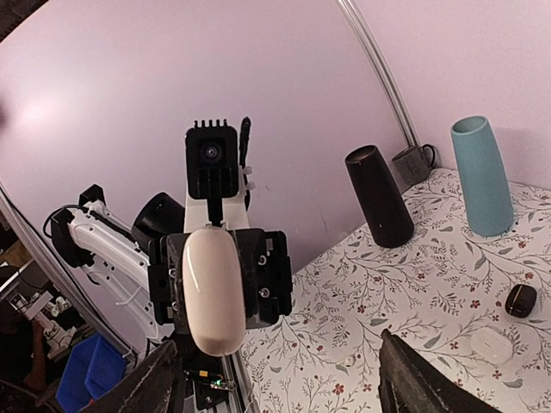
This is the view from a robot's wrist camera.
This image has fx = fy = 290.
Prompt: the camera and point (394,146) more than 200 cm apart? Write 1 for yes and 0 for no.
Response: 0

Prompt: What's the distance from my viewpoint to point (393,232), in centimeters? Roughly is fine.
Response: It's about 58 cm away.

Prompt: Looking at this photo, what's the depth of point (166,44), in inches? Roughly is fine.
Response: Point (166,44) sits about 23 in away.

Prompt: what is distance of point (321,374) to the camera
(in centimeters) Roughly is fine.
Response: Roughly 42 cm.

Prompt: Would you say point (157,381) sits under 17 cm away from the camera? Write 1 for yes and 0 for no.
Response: 1

